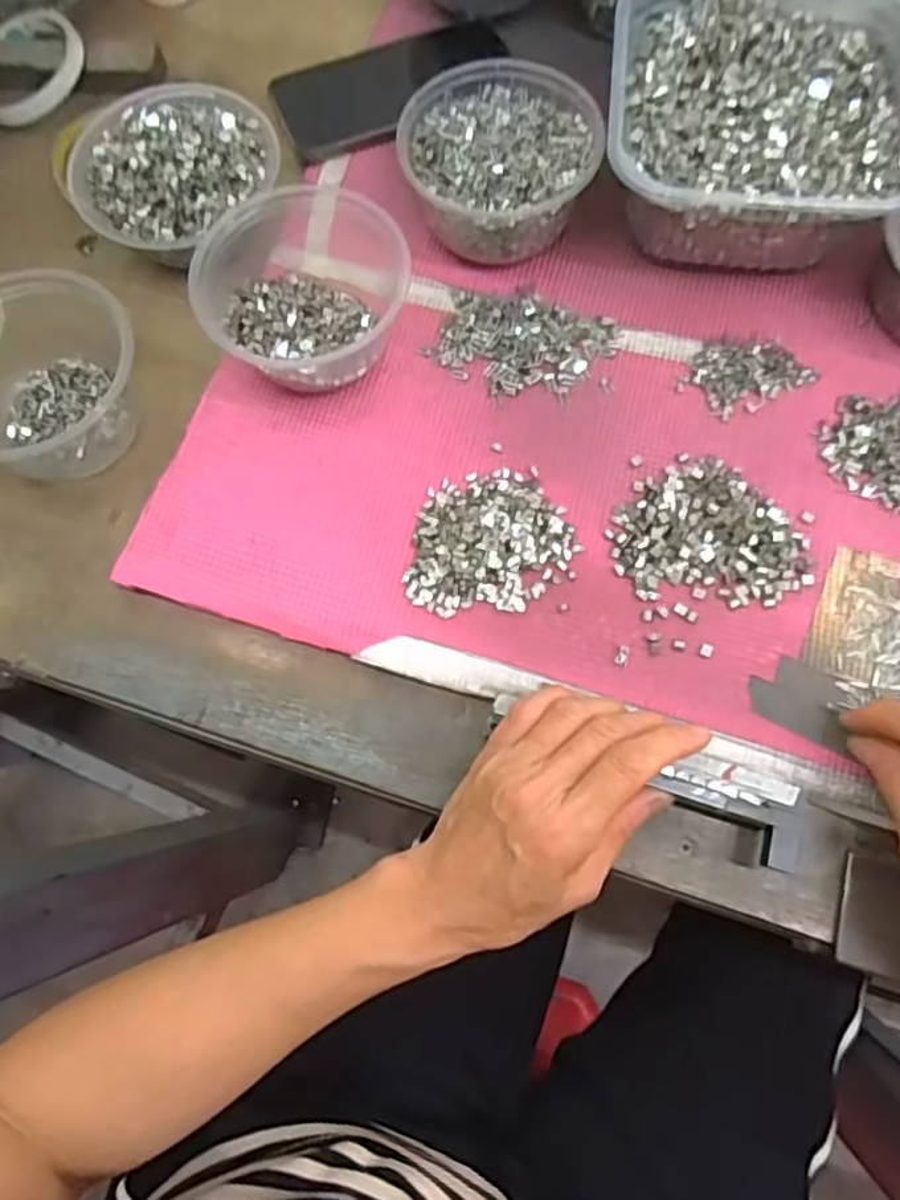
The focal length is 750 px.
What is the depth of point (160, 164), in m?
0.43
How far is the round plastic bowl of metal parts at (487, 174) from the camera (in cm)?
45.2
